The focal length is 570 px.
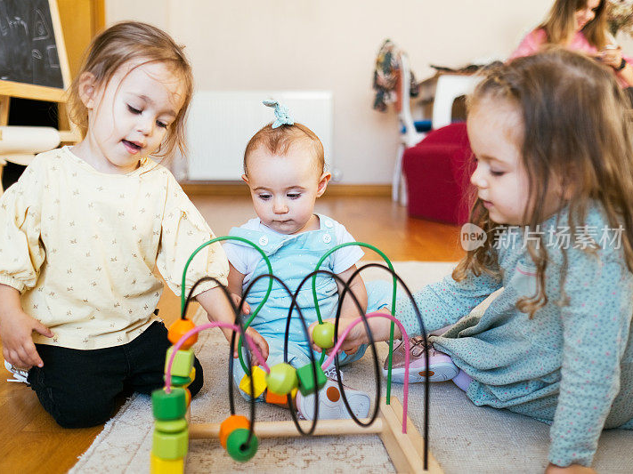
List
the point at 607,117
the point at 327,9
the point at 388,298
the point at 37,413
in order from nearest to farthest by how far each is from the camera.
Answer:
the point at 607,117, the point at 37,413, the point at 388,298, the point at 327,9

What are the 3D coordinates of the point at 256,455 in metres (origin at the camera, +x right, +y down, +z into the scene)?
(-0.09, 0.32, 0.82)

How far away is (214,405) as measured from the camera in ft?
3.25

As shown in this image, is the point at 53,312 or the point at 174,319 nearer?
the point at 53,312

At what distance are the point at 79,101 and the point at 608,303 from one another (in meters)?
0.91

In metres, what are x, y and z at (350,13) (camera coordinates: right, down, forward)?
(0.25, -1.68, 4.30)

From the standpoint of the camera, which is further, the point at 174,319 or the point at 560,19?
the point at 560,19

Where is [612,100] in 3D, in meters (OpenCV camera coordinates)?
(0.39, -0.18, 0.76)

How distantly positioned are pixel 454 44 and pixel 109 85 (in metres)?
3.88

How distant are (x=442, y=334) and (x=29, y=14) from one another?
6.83 feet

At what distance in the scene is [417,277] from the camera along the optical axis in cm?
188

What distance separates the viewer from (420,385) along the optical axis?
3.64 ft

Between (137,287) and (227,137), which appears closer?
(137,287)

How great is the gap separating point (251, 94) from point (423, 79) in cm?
130

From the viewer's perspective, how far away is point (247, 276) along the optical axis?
117cm

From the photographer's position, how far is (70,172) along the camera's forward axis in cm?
96

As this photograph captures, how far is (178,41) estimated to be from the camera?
417 cm

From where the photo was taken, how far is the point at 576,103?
74 centimetres

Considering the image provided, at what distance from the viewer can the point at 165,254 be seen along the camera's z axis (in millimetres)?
1003

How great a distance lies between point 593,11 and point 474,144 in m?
2.26

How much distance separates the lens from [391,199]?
4.50 m

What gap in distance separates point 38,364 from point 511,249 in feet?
2.56

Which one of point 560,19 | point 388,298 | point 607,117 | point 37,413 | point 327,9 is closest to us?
point 607,117
